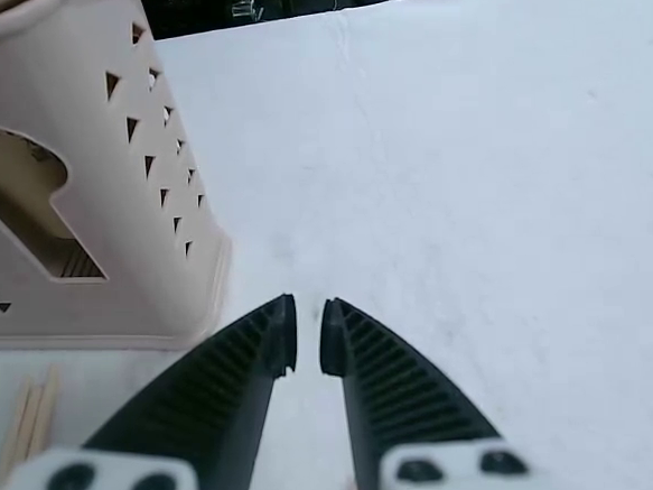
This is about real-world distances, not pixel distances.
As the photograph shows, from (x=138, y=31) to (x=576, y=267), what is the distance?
218 millimetres

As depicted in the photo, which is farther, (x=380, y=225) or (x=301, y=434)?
(x=380, y=225)

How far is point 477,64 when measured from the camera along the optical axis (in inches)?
13.88

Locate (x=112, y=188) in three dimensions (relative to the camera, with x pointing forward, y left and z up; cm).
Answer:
(15.4, 6.5, 1.7)

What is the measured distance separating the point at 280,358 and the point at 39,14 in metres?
0.098

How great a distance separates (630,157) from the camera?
0.290m

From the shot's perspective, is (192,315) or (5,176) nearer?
(5,176)

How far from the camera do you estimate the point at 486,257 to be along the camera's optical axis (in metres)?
0.255

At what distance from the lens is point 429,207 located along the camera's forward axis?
0.278 m

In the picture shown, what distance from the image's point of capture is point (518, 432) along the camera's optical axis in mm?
204

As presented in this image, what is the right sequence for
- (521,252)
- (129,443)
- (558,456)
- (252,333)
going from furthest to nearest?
1. (521,252)
2. (558,456)
3. (252,333)
4. (129,443)

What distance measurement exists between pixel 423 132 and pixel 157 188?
0.621ft

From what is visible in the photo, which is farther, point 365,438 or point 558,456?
point 558,456

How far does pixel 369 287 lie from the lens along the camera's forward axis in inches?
9.77

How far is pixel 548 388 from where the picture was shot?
0.214 meters

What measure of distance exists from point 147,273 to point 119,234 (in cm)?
2.5

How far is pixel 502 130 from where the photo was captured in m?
0.311

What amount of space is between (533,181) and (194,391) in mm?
242

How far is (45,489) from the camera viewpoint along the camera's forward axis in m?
0.071

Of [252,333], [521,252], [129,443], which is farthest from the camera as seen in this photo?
[521,252]

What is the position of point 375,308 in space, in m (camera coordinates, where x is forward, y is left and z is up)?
(0.241, -0.023, -0.030)

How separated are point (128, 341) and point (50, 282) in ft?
0.176

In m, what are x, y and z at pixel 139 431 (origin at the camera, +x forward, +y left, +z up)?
(0.086, 0.032, -0.031)
